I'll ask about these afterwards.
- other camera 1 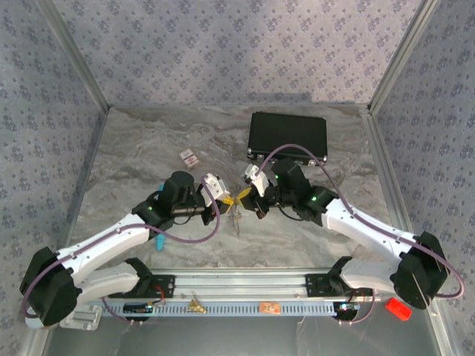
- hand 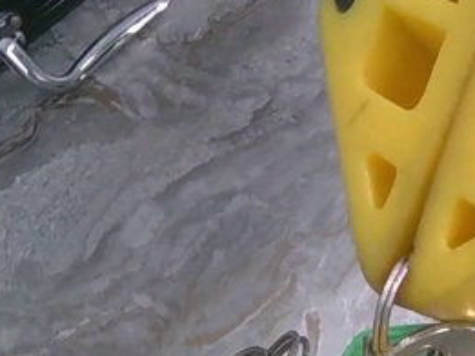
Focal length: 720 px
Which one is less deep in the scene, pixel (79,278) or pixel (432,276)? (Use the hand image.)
It looks like pixel (432,276) is nearer.
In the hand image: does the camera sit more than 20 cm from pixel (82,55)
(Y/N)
Y
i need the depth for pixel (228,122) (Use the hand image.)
Around 35.8 cm.
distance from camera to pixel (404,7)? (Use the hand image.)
8.0 cm or so.
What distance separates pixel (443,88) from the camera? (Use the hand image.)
7.6 cm, roughly.
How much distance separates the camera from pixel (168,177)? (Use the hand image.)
I'd estimate 34.0 cm.
